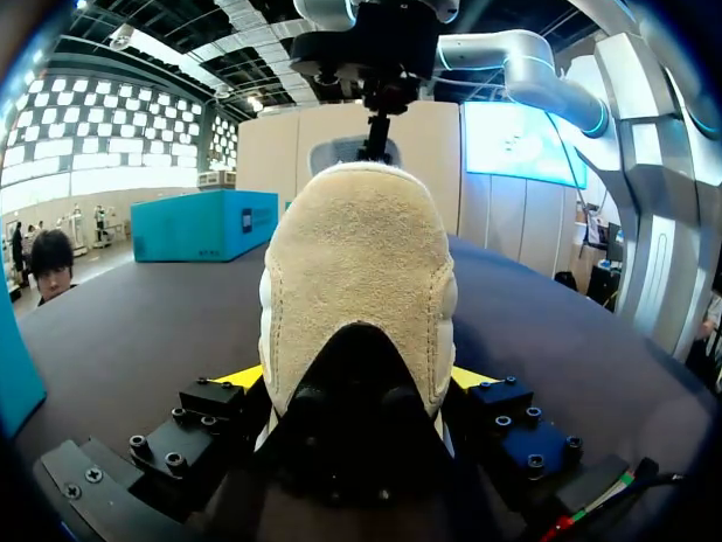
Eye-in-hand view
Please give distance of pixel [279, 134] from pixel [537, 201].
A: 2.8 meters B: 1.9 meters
A
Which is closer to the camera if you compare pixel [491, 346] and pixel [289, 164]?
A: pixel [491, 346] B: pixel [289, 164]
A
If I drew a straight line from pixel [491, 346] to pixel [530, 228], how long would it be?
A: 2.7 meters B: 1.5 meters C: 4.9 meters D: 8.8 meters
A
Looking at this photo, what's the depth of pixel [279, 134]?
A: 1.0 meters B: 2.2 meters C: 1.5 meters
B
